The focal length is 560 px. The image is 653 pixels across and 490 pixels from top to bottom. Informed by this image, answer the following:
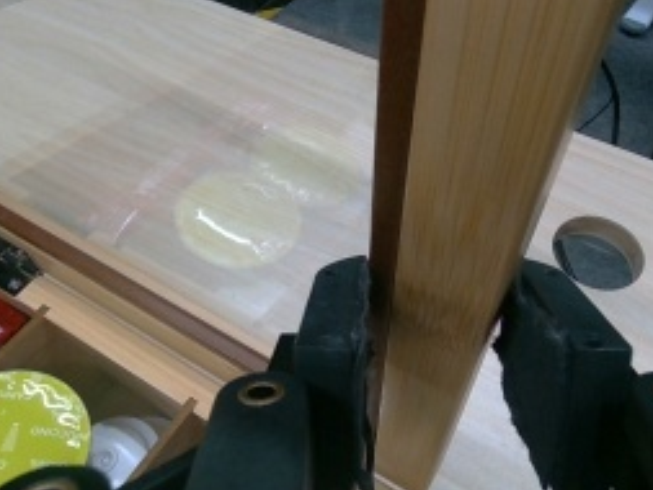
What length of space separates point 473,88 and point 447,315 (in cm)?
3.8

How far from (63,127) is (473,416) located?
1.021 feet

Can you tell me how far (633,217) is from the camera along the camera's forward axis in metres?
0.308

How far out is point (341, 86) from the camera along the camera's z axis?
39.1 centimetres

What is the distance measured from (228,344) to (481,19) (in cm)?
15.1

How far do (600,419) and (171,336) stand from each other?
15.3 centimetres

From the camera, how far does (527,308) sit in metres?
0.083

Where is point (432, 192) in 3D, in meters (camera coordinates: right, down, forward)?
(0.014, -0.007, 0.071)

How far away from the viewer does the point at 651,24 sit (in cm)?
140.2

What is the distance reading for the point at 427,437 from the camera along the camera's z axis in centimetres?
12.9

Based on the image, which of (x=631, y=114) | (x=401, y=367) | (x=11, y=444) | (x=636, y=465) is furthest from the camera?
(x=631, y=114)

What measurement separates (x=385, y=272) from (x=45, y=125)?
0.361 metres

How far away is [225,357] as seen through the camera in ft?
0.607

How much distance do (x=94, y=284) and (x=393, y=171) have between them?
0.163m

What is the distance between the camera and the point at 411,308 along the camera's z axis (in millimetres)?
89

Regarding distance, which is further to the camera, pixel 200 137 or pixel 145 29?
pixel 145 29

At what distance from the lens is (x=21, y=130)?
1.259ft

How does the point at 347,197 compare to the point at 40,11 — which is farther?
the point at 40,11

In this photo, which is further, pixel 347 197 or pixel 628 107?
pixel 628 107

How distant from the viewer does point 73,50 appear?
43.0cm

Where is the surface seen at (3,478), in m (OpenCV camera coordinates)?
(-0.099, 0.072, 0.181)

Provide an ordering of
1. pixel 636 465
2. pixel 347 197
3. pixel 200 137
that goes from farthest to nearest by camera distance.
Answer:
pixel 200 137, pixel 347 197, pixel 636 465

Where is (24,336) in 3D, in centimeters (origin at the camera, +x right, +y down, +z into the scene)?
(-10.6, 3.3, 20.8)
